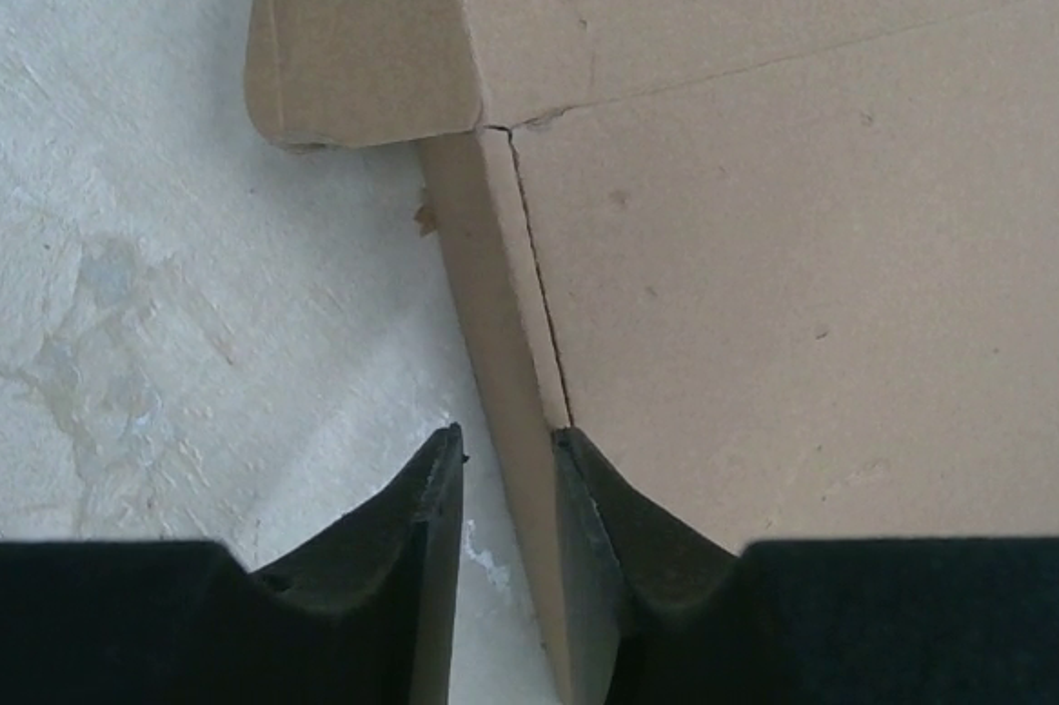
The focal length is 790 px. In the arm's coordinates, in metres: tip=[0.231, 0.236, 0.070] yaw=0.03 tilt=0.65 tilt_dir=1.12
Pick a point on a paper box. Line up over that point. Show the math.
Paper box: pixel (860, 195)
Where the gripper would land: (433, 326)
Error right in the picture: about 0.078 m
Error up in the picture: about 0.038 m
Picture right, in the arm's axes = (cos(yaw), sin(yaw)) = (cos(0.03), sin(0.03)) = (1.000, 0.030)
Picture up, in the arm's axes = (-sin(yaw), cos(yaw)) = (-0.030, 1.000)
Move = error right * picture right + error up * picture up = 0.078 * (1.000, 0.030) + 0.038 * (-0.030, 1.000) = (0.077, 0.040) m
Target = tip + move = (0.231, 0.236) + (0.077, 0.040) = (0.308, 0.276) m
Length of the move = sqrt(0.077^2 + 0.040^2) = 0.087 m
Lined up before moving (within 0.02 m)? 0.087 >= 0.02, so no
